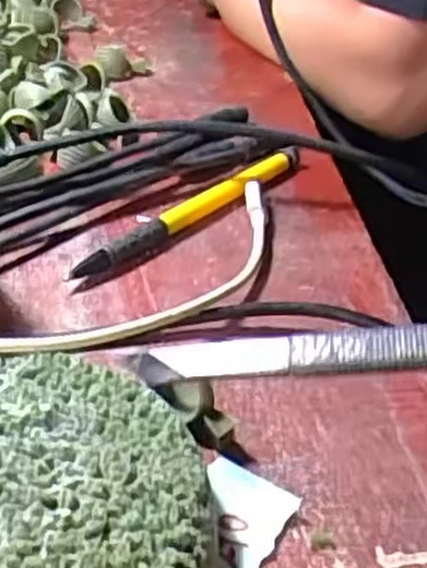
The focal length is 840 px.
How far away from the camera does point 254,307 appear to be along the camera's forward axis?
0.30m

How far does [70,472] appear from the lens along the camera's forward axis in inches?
8.70

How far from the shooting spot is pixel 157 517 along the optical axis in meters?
0.21

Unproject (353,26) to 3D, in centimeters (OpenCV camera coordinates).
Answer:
(7.3, -13.6, 44.2)

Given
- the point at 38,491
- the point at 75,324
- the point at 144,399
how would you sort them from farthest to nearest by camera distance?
the point at 75,324 > the point at 144,399 > the point at 38,491

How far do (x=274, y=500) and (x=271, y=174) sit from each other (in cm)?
18.4

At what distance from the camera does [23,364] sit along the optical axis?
0.831 ft

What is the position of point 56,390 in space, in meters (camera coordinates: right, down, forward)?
(-0.046, 0.031, 0.243)

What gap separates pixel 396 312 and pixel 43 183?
158 mm

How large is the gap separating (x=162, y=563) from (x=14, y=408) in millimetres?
61

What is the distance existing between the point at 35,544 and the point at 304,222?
0.20m

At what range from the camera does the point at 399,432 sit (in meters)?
0.28

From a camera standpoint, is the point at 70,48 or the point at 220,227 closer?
the point at 220,227

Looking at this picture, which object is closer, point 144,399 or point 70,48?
point 144,399

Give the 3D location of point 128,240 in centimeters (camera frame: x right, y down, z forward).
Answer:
(-3.4, -1.8, 33.1)

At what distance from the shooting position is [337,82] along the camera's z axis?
1.518 ft

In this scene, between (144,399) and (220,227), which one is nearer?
(144,399)

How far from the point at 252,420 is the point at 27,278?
4.25 inches

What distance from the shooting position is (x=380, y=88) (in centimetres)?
45.3

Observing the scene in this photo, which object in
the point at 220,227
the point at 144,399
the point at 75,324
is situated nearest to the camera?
the point at 144,399

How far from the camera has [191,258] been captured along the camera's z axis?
0.34 metres

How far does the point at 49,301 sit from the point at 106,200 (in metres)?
0.07

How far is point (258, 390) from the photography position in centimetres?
28.1
